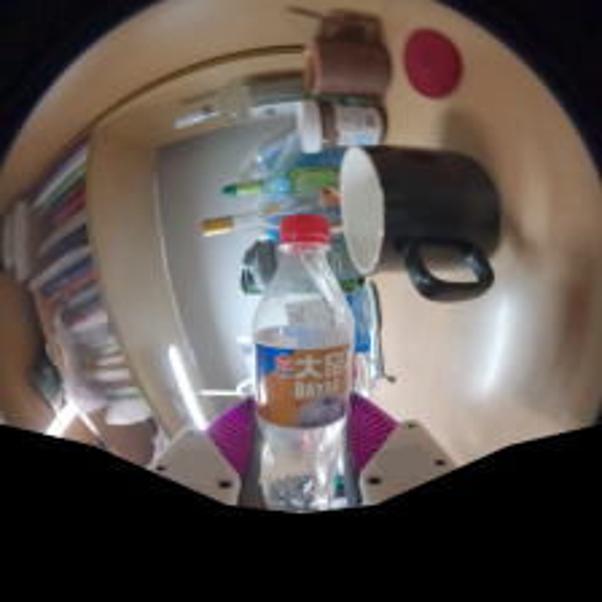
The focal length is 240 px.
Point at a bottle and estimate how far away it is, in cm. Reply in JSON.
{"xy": [305, 331], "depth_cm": 9.8}
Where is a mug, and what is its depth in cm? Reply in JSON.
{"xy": [415, 210], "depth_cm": 11.3}
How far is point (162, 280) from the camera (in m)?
0.505
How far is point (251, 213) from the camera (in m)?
0.364
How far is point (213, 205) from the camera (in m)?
0.626
